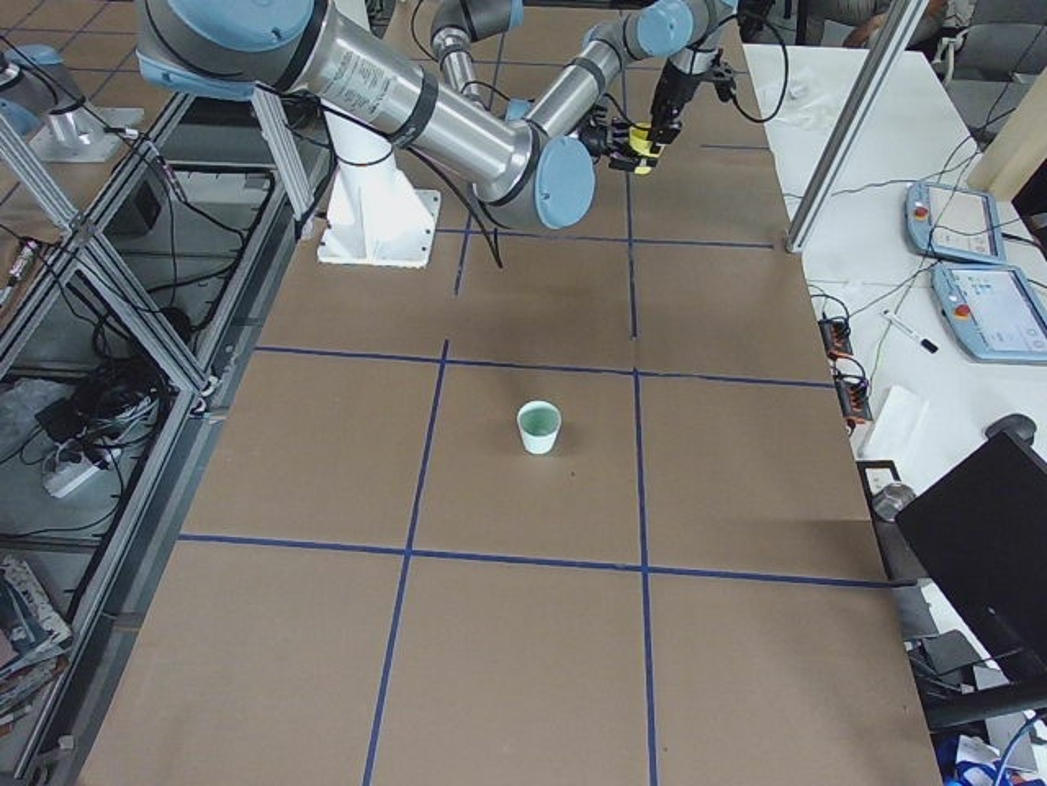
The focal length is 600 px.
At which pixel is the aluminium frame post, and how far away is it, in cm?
(900, 27), 101.4 cm
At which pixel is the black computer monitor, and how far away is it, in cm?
(979, 536), 83.2 cm
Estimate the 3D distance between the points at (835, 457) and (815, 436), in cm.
5.2
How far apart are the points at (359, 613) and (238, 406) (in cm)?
49.0
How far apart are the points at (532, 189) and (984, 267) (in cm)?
138.1
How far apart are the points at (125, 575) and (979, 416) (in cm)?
230.1
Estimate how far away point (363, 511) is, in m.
1.065
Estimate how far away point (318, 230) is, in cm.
146.3
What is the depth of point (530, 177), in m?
0.774
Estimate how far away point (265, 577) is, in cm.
100.0
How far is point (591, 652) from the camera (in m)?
0.934
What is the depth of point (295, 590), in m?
0.985
